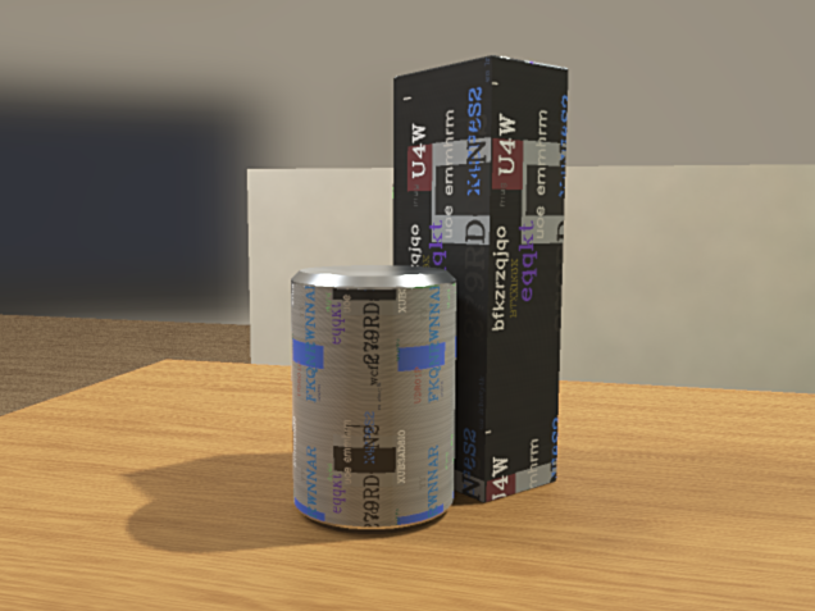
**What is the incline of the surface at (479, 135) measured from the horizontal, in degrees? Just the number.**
90

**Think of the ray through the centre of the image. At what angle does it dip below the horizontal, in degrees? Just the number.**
7

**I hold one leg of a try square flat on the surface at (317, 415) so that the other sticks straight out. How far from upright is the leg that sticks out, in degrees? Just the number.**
90

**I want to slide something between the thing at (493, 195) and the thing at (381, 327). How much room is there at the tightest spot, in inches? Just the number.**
0.2

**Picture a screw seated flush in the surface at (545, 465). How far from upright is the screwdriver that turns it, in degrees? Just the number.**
90

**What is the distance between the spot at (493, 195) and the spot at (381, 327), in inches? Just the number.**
3.3

